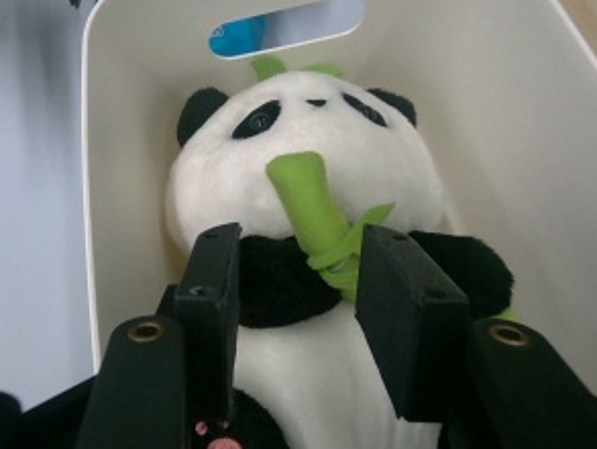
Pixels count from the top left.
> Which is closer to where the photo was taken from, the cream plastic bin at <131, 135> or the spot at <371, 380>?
That's the spot at <371, 380>.
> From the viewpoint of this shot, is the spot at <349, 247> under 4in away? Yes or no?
no
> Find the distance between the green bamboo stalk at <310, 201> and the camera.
5.8in.
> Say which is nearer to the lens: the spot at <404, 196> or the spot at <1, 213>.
Closer: the spot at <404, 196>
